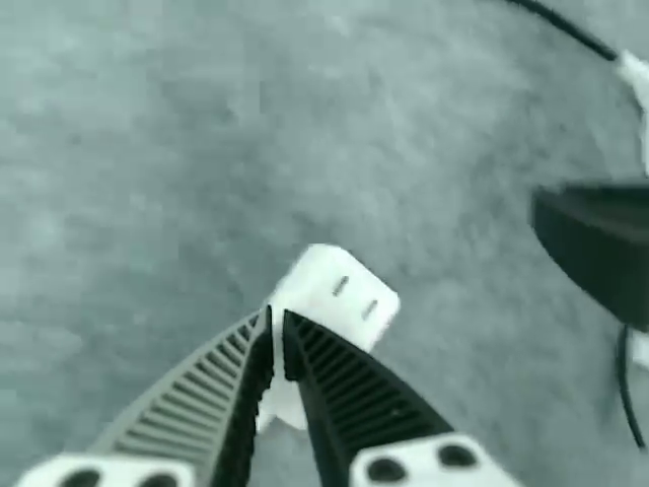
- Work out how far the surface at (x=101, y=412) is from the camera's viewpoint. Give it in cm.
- Roughly 13.6 centimetres.
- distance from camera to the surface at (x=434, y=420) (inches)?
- Roughly 3.4 inches.
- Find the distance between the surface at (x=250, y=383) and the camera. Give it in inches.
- Roughly 4.0 inches.
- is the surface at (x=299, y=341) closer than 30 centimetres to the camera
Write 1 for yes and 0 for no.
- 1
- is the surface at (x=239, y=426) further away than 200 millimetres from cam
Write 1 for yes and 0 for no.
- 0
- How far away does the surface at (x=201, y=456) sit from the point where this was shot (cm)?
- Roughly 7.8 centimetres.
